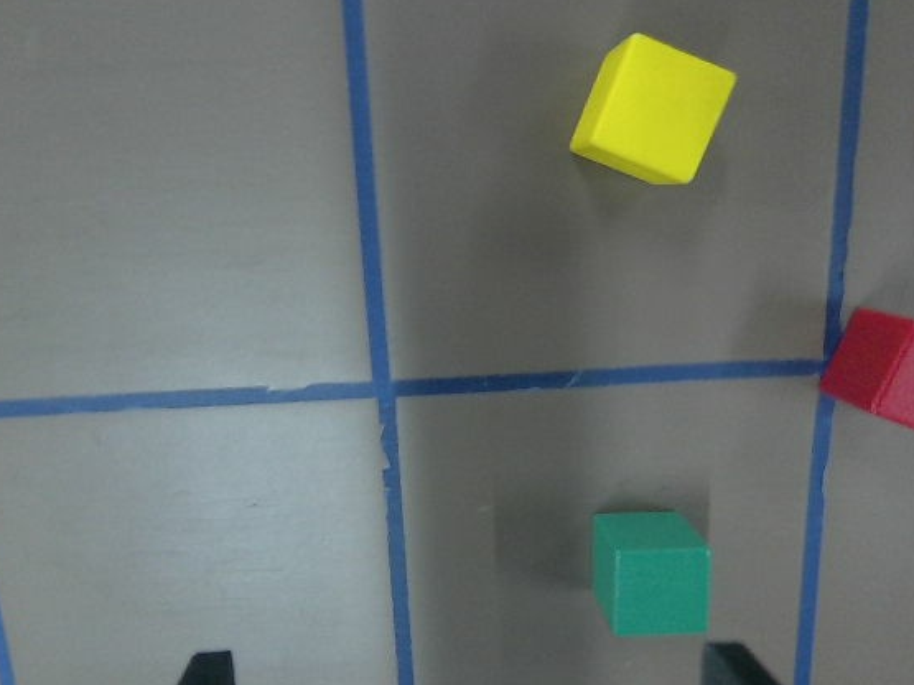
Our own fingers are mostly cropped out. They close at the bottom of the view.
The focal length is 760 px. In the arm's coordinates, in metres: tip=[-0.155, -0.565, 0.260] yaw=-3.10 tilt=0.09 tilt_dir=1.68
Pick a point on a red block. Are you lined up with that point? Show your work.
Red block: pixel (876, 371)
Going straight down, the gripper lands at: (425, 398)
Error right in the picture ≈ 0.222 m
Error up in the picture ≈ 0.017 m
Picture right, in the arm's axes = (cos(yaw), sin(yaw)) = (cos(-3.10), sin(-3.10)) = (-0.999, -0.042)
Picture up, in the arm's axes = (-sin(yaw), cos(yaw)) = (0.042, -0.999)
Move = error right * picture right + error up * picture up = 0.222 * (-0.999, -0.042) + 0.017 * (0.042, -0.999) = (-0.221, -0.026) m
New position = tip + move = (-0.155, -0.565) + (-0.221, -0.026) = (-0.376, -0.591) m
Length of the move = sqrt((-0.221)^2 + (-0.026)^2) = 0.223 m
Lined up (within 0.02 m)? 0.223 >= 0.02, so no
